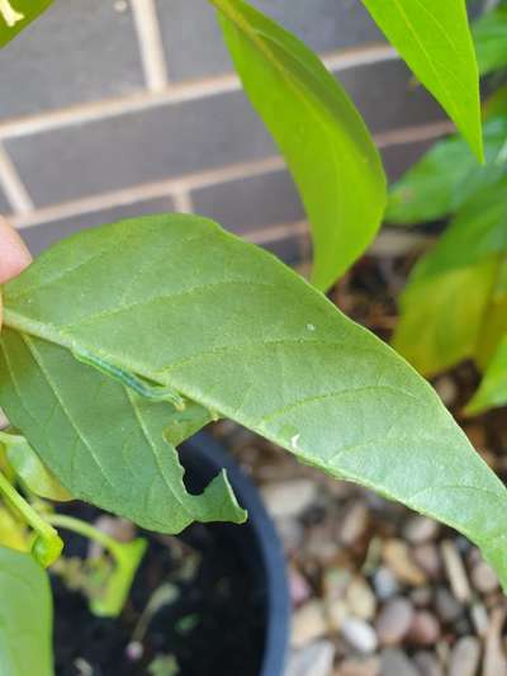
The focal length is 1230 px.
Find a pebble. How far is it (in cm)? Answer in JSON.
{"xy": [455, 572], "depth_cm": 75.2}
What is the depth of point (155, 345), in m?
0.430
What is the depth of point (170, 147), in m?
0.729
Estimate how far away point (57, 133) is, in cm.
69.9
